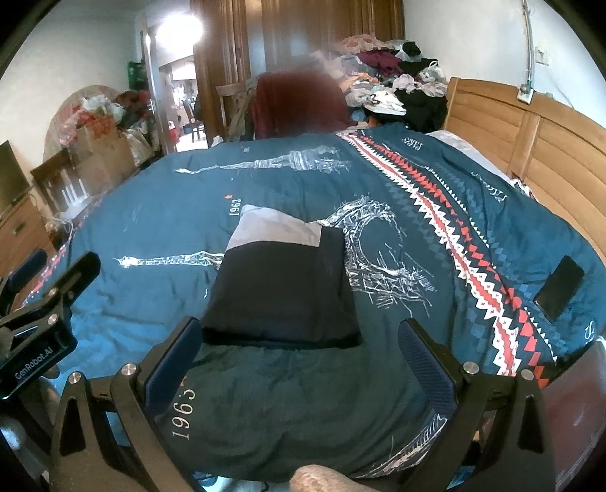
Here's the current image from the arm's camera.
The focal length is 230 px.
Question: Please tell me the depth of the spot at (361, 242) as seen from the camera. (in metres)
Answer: 0.474 metres

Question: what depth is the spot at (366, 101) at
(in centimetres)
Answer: 115.3 centimetres

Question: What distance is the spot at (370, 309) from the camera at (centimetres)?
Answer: 35.4 centimetres

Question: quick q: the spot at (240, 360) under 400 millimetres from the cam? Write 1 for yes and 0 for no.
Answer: 1

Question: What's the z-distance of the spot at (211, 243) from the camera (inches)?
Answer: 20.0 inches

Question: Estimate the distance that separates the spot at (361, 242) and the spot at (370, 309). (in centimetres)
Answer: 16.4 centimetres

